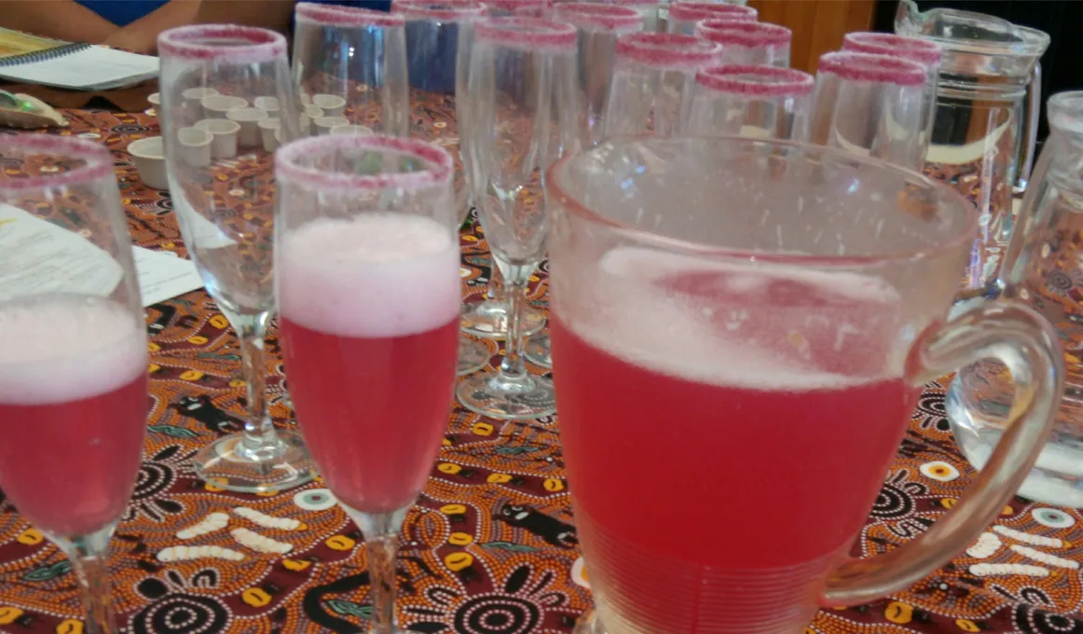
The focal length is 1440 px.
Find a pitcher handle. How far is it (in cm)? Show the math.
Position in the image: (1007, 461)
Edge pixels: (868, 601), (1035, 313)
Apparent span = sqrt((1035 - 868)^2 + (601 - 313)^2) = 333 px
Actual span ≈ 9.4 cm
Depth = focal length * actual span / apparent span = 1440 * 9.4 / 333 = 40.6 cm
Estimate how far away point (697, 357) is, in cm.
40.3
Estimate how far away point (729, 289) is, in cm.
39.1
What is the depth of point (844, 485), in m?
0.424
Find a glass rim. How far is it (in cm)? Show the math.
Position in the image: (750, 253)
Edge pixels: (546, 187), (975, 224)
Apparent span = sqrt((975 - 546)^2 + (224 - 187)^2) = 431 px
Actual span ≈ 12.0 cm
Depth = focal length * actual span / apparent span = 1440 * 12.0 / 431 = 40.1 cm
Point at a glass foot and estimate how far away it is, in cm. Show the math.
Position in the image: (255, 464)
Edge pixels: (193, 465), (314, 462)
Apparent span = sqrt((314 - 193)^2 + (465 - 462)^2) = 121 px
Actual span ≈ 4.9 cm
Depth = focal length * actual span / apparent span = 1440 * 4.9 / 121 = 58.3 cm
